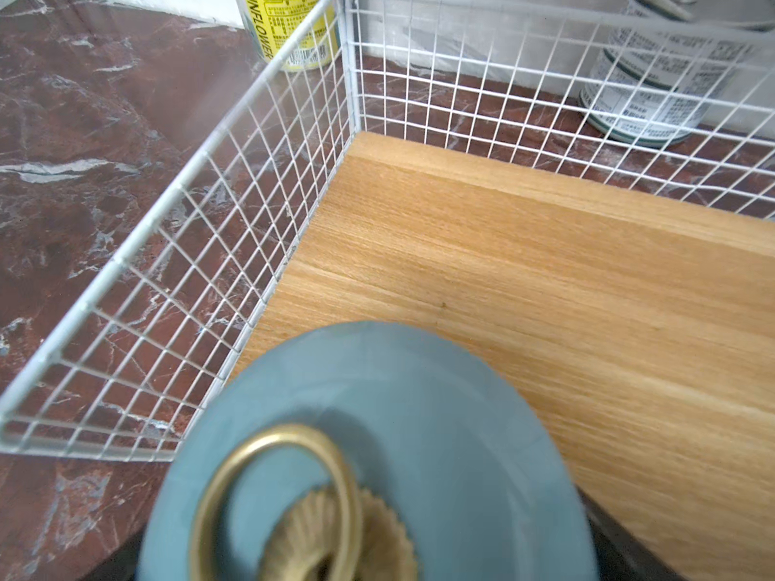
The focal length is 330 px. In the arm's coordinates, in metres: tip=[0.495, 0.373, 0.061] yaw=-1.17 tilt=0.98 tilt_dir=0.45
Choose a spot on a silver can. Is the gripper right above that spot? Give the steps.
Silver can: pixel (682, 63)
Spot straight below the gripper: (387, 482)
Offset right in the image ≈ 0.159 m
Offset up in the image ≈ 0.183 m
Image right, in the arm's axes = (cos(yaw), sin(yaw)) = (cos(-1.17), sin(-1.17)) = (0.390, -0.921)
Image up, in the arm's axes = (-sin(yaw), cos(yaw)) = (0.921, 0.390)
Move = offset right × image right + offset up × image up = 0.159 × (0.390, -0.921) + 0.183 × (0.921, 0.390) = (0.231, -0.075) m
New position = tip + move = (0.495, 0.373) + (0.231, -0.075) = (0.726, 0.298) m
Length of the move = √(0.231² + (-0.075)²) = 0.243 m
Lined up (within 0.02 m)? 0.243 ≥ 0.02, so no
